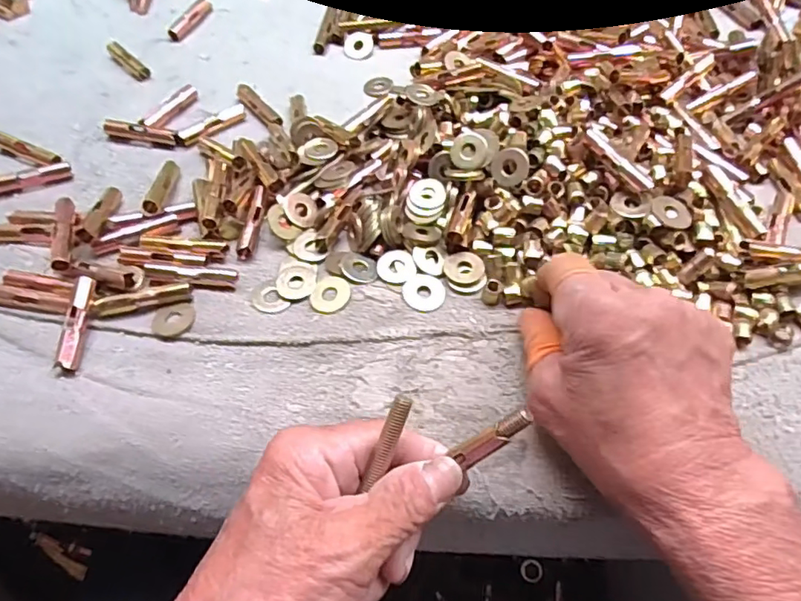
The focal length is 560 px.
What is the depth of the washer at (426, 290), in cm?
29.9
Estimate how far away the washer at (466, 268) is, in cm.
30.6
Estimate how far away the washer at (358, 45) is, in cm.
43.0
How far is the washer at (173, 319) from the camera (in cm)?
28.9
